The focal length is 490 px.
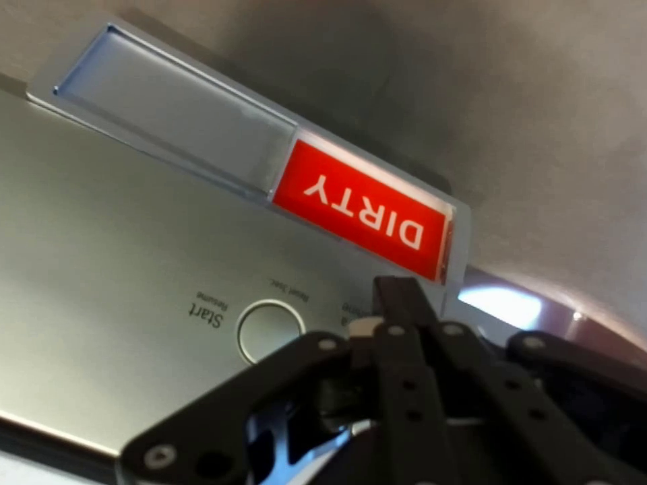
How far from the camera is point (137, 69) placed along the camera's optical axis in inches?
7.32

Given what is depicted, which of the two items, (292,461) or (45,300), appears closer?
(292,461)

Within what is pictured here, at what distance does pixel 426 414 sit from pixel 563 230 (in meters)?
0.21

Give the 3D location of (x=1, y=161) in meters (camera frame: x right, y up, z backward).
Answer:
(-0.101, 0.025, -0.152)

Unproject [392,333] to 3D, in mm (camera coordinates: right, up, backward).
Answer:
(18, -23, -126)

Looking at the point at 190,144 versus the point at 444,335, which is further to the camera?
the point at 190,144

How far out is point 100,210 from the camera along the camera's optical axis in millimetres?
157

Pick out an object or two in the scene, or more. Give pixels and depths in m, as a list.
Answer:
- Start button [269,330]: 0.162 m
- red DIRTY sign [364,208]: 0.206 m

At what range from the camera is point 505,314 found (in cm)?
21.8

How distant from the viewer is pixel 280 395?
10.1 centimetres

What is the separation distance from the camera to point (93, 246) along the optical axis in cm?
15.2

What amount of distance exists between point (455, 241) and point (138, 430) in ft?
0.47

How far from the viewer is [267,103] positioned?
0.667 ft

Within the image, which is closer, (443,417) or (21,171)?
(443,417)

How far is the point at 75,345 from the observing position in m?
0.14

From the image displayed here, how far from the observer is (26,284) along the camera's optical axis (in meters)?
0.14

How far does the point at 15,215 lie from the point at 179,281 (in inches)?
2.07

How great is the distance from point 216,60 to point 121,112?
0.06m
